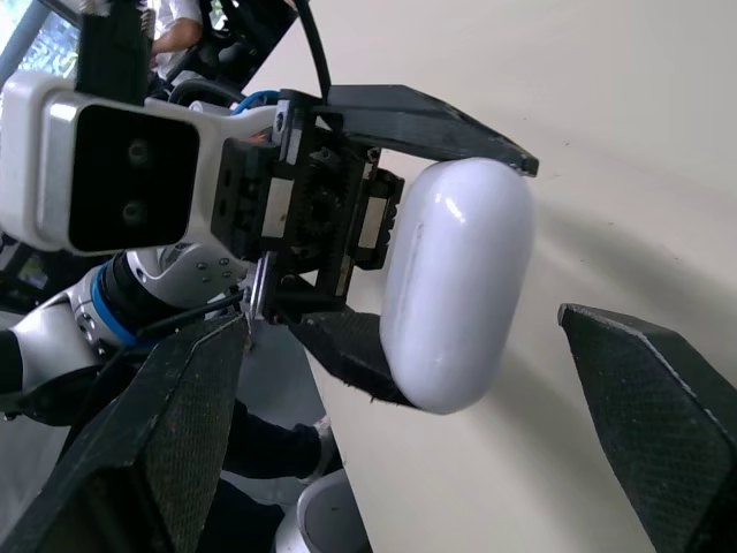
Please verify whether the lens is less than 6 cm from point (378, 110). Reply YES or NO.
NO
Please verify whether the lens is less than 7.9 cm from point (261, 224). Reply YES or NO.
NO
Please verify whether the lens is less than 30 cm from point (55, 145). Reply YES or NO.
YES
Please verify whether the lens is less than 4 cm from point (408, 244). Reply YES or NO.
NO
Please verify whether the lens is less than 3 cm from point (637, 445). Reply YES or NO.
NO
Please verify whether the lens is less than 3.5 cm from point (195, 455). Reply YES or NO.
NO
If I'm looking through this camera, how far away is point (475, 126) (cm)? A rough figure will do.
9 cm
Point (195, 455) to point (475, 126), how far (cm)? A rough figure will do.
8 cm
